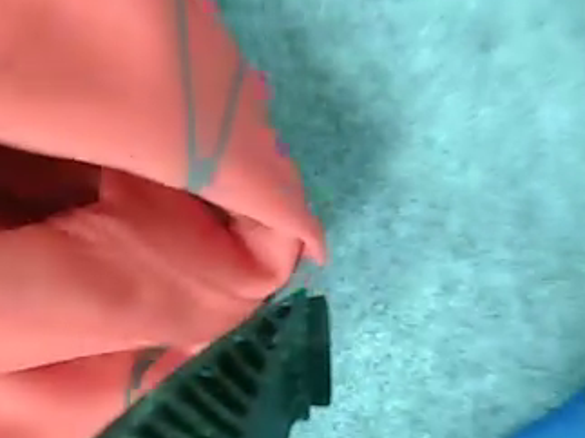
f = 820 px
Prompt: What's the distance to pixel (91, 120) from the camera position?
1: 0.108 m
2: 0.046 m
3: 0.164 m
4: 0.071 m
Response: 3: 0.164 m

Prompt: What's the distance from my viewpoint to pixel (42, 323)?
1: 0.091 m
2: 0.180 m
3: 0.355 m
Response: 2: 0.180 m

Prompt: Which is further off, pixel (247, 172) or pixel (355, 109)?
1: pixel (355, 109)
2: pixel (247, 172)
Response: 1: pixel (355, 109)

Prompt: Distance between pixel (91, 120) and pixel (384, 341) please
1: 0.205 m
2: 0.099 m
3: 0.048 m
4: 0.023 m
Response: 2: 0.099 m

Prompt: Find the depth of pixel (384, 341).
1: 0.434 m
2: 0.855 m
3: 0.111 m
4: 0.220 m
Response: 4: 0.220 m

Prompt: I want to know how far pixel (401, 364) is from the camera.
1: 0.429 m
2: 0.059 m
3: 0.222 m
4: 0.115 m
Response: 3: 0.222 m

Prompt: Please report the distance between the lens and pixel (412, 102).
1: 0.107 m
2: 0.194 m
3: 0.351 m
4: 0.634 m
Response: 2: 0.194 m

